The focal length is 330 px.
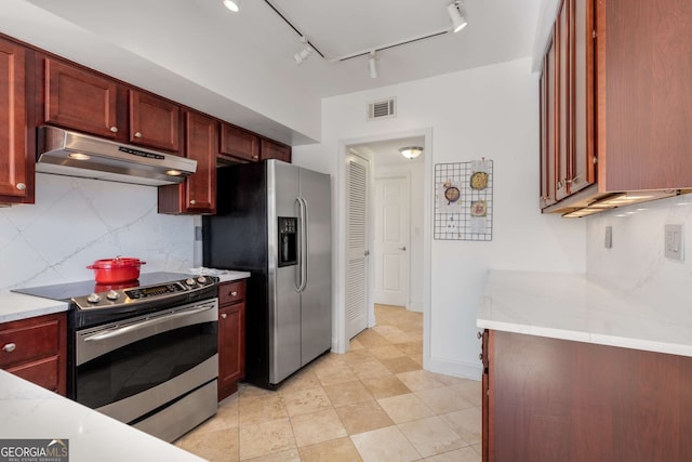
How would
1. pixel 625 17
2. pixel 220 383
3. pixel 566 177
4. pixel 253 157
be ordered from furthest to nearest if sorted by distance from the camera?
pixel 253 157, pixel 220 383, pixel 566 177, pixel 625 17

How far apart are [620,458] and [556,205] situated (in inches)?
48.5

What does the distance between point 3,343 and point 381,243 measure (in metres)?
4.44

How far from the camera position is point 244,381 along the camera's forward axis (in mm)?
2672

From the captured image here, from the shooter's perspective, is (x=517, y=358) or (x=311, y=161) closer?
(x=517, y=358)

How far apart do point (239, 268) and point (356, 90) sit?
2.00m

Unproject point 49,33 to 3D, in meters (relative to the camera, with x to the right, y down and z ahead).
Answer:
(-1.39, -0.93, 1.53)

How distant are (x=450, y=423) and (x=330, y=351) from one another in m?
1.48

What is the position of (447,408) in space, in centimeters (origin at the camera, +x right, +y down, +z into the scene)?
(70, 124, 229)

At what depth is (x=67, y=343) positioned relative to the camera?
1.52 meters

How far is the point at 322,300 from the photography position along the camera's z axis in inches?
122

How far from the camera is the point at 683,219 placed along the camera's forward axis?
3.84 ft

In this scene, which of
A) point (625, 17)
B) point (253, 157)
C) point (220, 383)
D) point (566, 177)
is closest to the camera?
point (625, 17)

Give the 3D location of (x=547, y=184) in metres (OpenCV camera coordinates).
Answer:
(1.28, -0.30, 2.09)

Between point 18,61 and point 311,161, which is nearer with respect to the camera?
point 18,61

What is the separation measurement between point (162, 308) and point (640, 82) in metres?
2.28

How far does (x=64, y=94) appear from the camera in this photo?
171cm

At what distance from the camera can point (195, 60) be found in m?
2.05

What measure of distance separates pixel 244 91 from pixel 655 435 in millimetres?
2801

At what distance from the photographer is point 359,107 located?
322 cm

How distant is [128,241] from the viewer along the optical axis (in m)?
2.35

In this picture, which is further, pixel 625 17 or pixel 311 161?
pixel 311 161

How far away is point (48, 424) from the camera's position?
1.90 ft
